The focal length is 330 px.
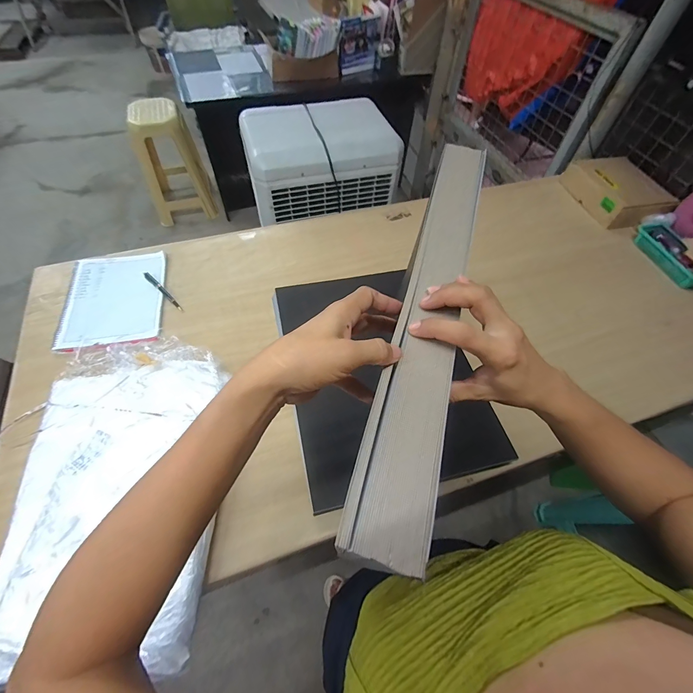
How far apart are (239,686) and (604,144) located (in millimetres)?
2380

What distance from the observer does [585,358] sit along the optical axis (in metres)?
0.901

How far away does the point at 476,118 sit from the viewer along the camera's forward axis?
1.955 meters

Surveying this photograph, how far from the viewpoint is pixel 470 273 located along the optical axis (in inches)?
40.26

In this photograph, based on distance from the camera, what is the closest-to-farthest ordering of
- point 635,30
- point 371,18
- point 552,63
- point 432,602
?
1. point 432,602
2. point 635,30
3. point 552,63
4. point 371,18

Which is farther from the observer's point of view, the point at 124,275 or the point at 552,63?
the point at 552,63

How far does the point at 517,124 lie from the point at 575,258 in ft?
3.310

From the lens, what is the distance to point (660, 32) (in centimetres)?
100.5

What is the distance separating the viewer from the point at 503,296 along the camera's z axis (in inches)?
39.22

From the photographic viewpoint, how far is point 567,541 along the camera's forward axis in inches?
9.90

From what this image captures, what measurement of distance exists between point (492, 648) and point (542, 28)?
202.4cm

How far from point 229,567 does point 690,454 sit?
64.93 inches

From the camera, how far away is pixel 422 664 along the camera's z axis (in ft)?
0.663

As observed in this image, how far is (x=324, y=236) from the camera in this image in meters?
1.037

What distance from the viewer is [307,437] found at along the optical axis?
61.8 centimetres

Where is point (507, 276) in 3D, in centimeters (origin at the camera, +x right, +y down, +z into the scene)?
(48.9, -21.2, 99.9)

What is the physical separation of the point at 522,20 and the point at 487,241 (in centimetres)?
120.9

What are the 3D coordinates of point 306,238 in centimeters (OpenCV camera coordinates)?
(-12.4, -33.7, 102.4)

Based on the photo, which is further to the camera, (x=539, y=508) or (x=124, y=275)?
(x=539, y=508)

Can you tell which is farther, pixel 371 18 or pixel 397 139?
pixel 371 18

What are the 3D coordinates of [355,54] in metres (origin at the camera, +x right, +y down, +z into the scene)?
(0.058, -1.896, 2.134)

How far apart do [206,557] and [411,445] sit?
48.3 centimetres

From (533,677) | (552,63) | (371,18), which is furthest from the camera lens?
(371,18)
